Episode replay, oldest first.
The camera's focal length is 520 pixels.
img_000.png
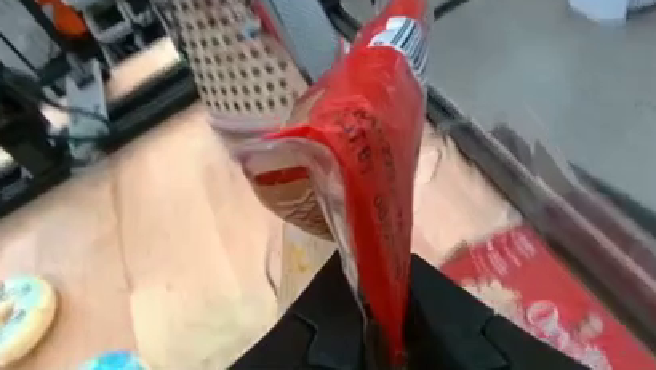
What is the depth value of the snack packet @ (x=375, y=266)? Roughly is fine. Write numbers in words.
Eight centimetres
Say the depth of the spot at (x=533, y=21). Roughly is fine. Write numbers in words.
One hundred seventy-two centimetres
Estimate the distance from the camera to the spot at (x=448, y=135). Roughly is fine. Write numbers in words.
Forty-three centimetres
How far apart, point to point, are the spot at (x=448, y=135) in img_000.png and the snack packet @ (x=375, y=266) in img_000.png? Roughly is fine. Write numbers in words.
Thirty-six centimetres
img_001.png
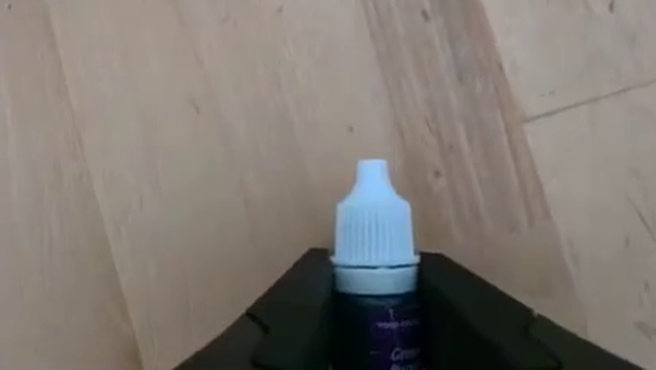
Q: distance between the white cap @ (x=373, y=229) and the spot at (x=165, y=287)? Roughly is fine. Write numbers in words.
Five centimetres
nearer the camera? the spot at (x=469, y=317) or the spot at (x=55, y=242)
The spot at (x=469, y=317)
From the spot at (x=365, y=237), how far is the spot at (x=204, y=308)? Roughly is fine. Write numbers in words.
Four centimetres
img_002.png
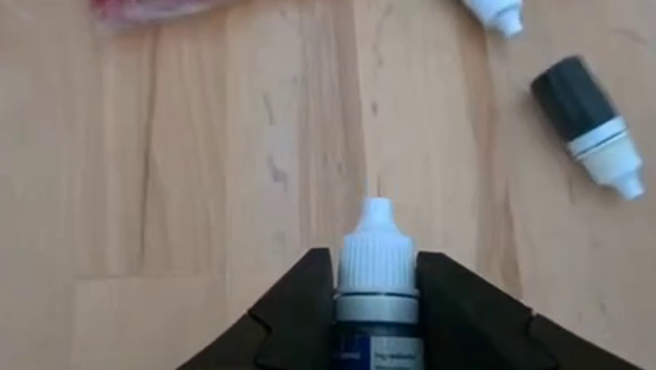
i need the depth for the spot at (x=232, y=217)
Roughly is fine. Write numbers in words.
Seventeen centimetres
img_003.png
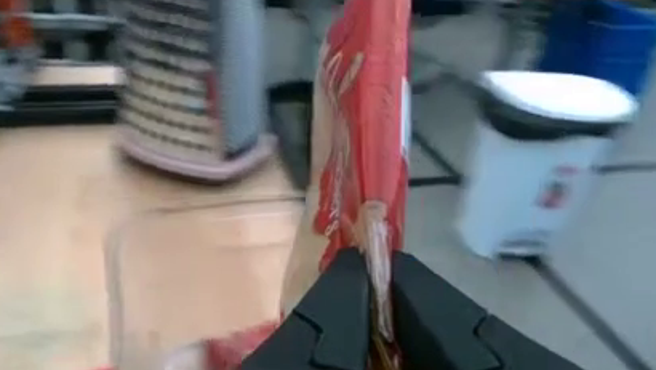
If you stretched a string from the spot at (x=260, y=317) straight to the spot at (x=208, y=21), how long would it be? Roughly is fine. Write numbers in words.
Twenty-five centimetres
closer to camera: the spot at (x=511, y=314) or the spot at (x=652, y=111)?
The spot at (x=511, y=314)
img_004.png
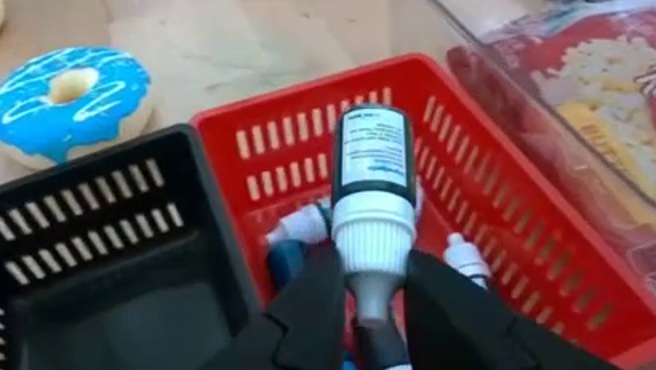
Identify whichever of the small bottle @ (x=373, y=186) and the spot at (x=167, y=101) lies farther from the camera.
The spot at (x=167, y=101)
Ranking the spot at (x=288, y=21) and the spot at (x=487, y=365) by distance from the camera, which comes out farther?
The spot at (x=288, y=21)
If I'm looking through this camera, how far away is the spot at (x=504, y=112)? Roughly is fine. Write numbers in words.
Twenty-four centimetres
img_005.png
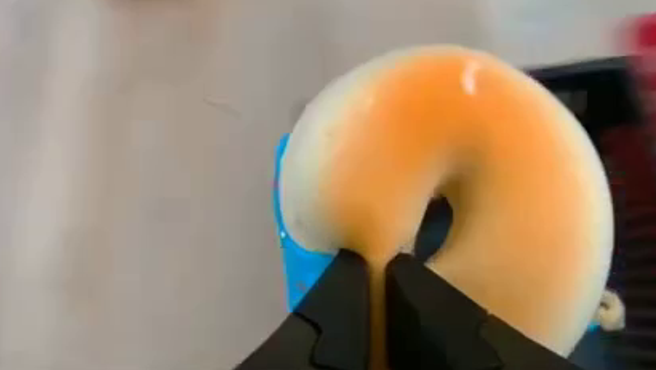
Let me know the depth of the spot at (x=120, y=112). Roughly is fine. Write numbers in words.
Twenty-five centimetres
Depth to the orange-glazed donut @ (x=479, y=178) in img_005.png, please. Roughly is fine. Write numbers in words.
Twelve centimetres
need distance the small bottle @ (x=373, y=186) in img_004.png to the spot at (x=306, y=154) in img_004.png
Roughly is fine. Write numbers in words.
Thirteen centimetres
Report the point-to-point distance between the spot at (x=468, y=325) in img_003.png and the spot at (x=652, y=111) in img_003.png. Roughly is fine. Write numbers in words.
Three hundred ninety-four centimetres
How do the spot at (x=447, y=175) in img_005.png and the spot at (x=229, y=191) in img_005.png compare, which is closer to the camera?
The spot at (x=447, y=175) in img_005.png
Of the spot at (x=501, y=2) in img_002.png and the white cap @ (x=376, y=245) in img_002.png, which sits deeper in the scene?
The spot at (x=501, y=2) in img_002.png
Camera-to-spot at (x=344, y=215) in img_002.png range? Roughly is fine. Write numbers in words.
Seventeen centimetres
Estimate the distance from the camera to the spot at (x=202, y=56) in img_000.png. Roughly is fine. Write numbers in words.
Forty-six centimetres
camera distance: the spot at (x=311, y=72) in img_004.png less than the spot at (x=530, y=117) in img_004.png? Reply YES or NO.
NO
